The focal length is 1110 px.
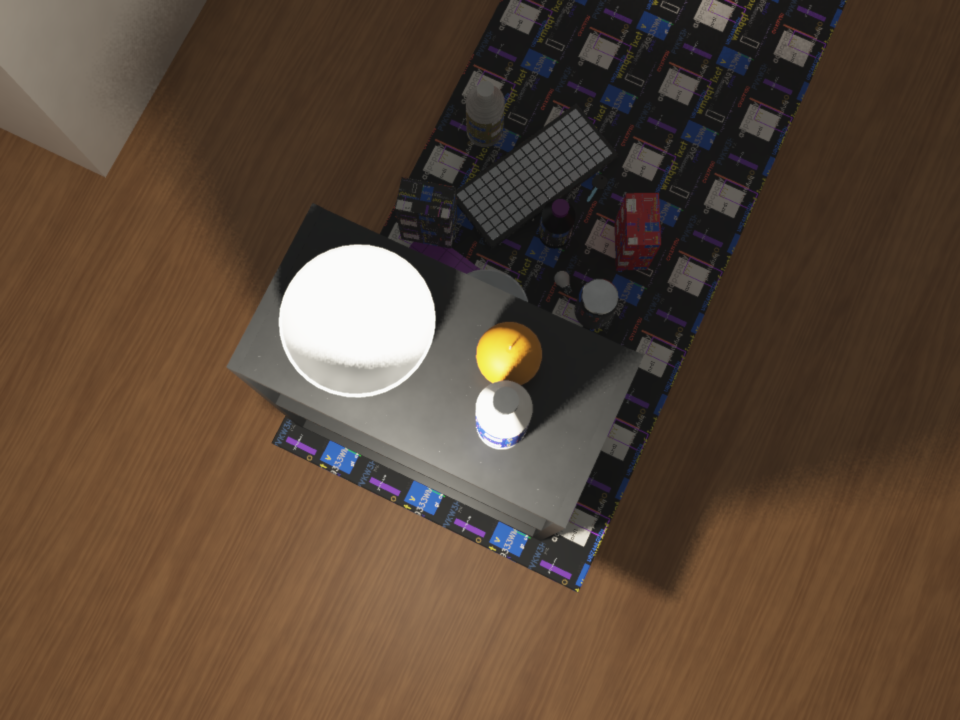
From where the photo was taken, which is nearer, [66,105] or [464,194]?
[464,194]

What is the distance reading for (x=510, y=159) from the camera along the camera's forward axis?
2091 mm

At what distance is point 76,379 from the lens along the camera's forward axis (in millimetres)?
2826

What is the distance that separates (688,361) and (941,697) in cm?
100.8

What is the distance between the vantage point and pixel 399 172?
9.618ft

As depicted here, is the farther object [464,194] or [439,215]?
[464,194]

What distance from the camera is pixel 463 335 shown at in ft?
4.79

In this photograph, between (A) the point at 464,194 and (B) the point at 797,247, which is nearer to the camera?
(A) the point at 464,194

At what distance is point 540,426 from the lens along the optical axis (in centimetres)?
143.7

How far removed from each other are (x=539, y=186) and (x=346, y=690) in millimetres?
1344

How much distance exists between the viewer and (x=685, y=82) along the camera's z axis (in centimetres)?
213.9

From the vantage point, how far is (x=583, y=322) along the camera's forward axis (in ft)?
6.62

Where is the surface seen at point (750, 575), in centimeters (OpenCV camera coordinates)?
(66.5, 53.0, 273.9)

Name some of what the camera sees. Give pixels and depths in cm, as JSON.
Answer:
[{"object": "box", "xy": [637, 231], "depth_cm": 191.2}]

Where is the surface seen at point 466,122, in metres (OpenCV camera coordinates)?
(-0.025, -0.441, 2.070)

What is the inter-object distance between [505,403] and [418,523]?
1.57m

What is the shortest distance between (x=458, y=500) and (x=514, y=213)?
541 mm

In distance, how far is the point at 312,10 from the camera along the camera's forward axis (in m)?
3.02
